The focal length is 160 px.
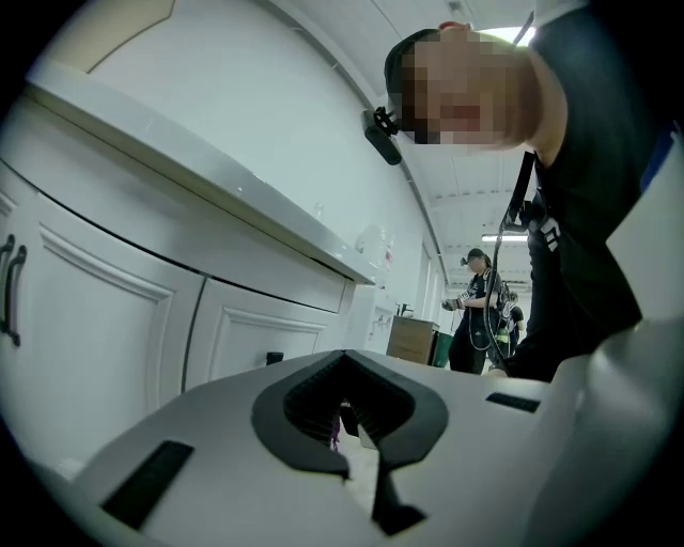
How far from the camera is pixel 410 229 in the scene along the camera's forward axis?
2.293 m

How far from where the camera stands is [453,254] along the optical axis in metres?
3.820

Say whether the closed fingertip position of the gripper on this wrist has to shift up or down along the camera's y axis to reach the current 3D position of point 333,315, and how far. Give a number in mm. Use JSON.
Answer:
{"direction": "down", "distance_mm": 49}

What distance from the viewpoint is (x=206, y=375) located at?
6.76 inches

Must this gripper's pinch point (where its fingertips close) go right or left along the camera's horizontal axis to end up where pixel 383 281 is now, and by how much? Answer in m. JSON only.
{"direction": "right", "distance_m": 0.279}

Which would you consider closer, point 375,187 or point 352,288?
point 352,288

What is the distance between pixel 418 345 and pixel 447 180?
247.0 centimetres

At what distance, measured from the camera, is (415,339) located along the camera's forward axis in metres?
1.385

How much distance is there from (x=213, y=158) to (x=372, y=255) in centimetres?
98.2

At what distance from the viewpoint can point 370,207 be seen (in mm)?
1382

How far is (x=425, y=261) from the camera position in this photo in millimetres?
3671

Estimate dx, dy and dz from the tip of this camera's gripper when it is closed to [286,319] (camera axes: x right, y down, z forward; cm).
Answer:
(-11.0, 3.2, 17.4)

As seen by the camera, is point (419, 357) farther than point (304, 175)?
Yes

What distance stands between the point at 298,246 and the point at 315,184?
803 mm

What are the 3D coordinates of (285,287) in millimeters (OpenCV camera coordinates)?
(-102, 26, 283)

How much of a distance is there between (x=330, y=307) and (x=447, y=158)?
8.650ft

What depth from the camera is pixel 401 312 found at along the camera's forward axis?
185.2 centimetres

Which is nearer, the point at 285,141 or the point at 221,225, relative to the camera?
the point at 221,225

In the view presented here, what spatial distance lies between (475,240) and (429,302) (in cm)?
193.3

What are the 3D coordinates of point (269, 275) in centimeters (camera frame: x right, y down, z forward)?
(-12.1, 0.2, 25.8)

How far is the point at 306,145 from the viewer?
819 mm

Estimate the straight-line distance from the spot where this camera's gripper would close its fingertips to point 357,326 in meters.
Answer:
0.787

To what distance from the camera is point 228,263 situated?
204 millimetres

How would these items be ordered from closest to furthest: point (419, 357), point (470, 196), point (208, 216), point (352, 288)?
point (208, 216) → point (352, 288) → point (419, 357) → point (470, 196)

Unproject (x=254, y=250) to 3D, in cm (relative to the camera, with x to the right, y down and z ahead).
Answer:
(-13.7, -3.7, 23.5)

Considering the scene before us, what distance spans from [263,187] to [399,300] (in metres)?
1.994

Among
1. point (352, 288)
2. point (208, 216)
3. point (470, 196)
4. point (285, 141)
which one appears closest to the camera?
point (208, 216)
